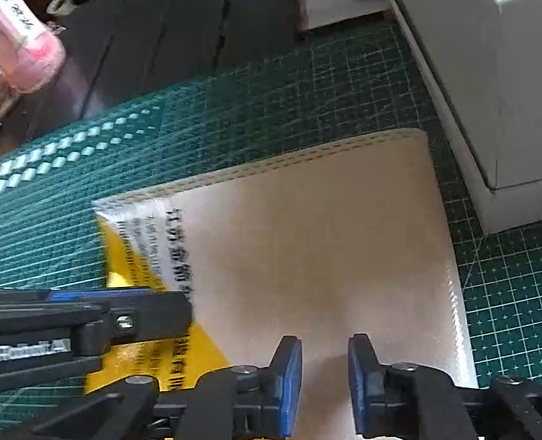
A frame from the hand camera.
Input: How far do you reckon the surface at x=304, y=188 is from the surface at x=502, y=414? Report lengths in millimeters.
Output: ~146 millimeters
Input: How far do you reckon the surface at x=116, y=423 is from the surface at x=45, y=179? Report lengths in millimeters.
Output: ~283 millimeters
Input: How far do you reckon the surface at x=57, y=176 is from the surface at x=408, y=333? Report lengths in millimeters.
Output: ~255 millimeters
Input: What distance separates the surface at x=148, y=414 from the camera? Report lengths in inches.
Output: ~3 inches
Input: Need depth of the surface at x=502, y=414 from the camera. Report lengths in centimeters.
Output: ~7 centimeters
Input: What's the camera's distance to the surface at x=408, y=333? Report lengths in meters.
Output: ~0.16 meters
